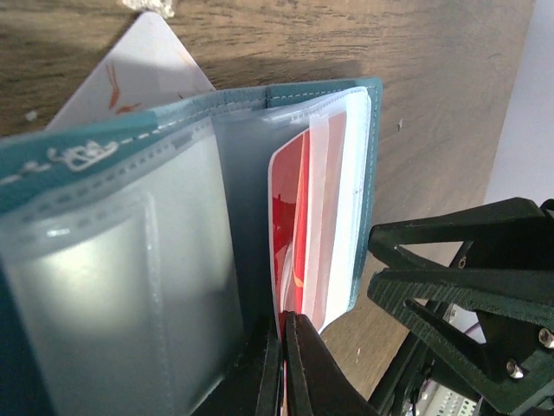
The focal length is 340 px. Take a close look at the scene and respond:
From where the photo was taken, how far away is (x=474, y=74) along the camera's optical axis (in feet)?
0.902

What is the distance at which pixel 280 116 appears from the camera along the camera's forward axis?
81 mm

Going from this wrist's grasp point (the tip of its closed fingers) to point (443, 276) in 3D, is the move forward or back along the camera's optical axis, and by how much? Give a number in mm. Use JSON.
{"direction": "forward", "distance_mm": 38}

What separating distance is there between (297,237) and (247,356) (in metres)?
0.037

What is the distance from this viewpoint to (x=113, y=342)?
0.062 m

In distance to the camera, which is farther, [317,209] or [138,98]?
[317,209]

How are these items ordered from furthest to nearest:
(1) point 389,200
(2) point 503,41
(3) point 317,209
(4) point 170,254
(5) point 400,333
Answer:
(2) point 503,41
(5) point 400,333
(1) point 389,200
(3) point 317,209
(4) point 170,254

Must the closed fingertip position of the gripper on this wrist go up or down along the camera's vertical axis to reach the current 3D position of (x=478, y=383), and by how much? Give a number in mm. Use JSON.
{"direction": "down", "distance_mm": 38}

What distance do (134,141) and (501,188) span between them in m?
0.669

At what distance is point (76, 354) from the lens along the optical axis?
5.6 cm

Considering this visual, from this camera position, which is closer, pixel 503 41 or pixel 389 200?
pixel 389 200

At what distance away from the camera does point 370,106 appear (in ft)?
0.385

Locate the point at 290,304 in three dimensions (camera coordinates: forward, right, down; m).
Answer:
(0.100, 0.003, 0.028)

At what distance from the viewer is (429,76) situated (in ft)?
0.624

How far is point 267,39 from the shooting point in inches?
3.36

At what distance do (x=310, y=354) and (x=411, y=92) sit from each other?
15.2 cm

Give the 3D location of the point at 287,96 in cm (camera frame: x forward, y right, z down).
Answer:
(9.1, 0.2, -3.1)

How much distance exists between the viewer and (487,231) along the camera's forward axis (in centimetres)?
15.7

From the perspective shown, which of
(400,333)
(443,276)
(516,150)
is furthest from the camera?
(516,150)

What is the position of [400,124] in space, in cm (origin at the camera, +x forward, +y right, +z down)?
(17.3, 6.1, -4.4)

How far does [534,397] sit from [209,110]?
0.159 m

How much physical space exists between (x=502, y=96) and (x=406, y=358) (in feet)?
1.125

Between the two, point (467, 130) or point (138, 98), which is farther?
point (467, 130)

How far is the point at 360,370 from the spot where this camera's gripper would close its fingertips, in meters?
0.168

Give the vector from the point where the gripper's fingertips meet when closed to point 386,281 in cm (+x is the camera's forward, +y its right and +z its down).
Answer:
(4.4, 4.3, -0.6)

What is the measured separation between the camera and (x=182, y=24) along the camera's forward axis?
2.62 inches

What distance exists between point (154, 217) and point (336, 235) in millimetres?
73
